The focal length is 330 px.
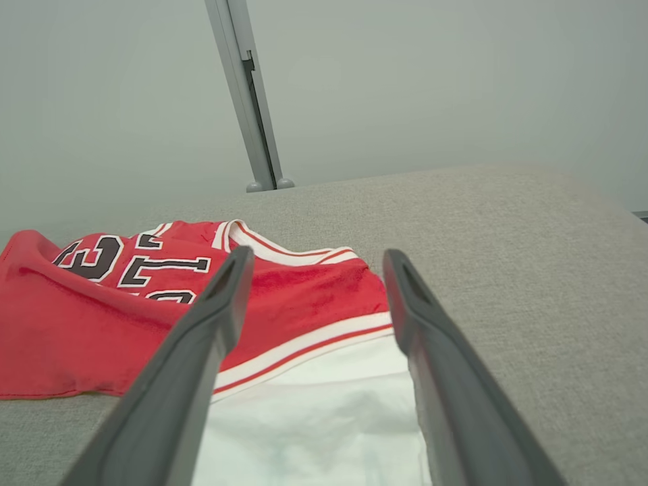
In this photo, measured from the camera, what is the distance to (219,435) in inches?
7.24

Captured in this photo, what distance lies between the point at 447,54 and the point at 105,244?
0.619 m

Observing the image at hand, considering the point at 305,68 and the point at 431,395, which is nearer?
the point at 431,395

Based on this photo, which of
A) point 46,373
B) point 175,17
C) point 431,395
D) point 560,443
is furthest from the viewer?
point 175,17

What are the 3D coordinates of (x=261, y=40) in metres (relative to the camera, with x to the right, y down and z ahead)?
(-0.111, -0.362, 0.578)

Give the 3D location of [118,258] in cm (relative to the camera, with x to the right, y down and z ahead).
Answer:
(-16.2, 1.2, 25.7)

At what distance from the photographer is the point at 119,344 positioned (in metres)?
0.217

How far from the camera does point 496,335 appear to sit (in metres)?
0.220

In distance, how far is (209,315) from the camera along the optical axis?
0.259ft

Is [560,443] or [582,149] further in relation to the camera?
[582,149]

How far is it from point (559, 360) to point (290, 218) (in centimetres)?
26.9

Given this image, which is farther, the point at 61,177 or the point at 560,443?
the point at 61,177

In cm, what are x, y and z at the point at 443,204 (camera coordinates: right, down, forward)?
(12.8, -4.2, 35.5)

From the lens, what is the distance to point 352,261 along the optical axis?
0.257 meters

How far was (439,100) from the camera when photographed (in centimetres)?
63.6

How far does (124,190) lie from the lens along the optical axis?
752 mm

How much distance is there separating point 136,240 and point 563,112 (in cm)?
77.8

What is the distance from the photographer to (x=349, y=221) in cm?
34.7

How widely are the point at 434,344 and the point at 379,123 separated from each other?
25.67 inches

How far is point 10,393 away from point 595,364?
384mm

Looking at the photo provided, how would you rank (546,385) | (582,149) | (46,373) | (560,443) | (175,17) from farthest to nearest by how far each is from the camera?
(582,149)
(175,17)
(46,373)
(546,385)
(560,443)

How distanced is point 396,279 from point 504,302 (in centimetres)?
18.8

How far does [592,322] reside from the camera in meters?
0.220
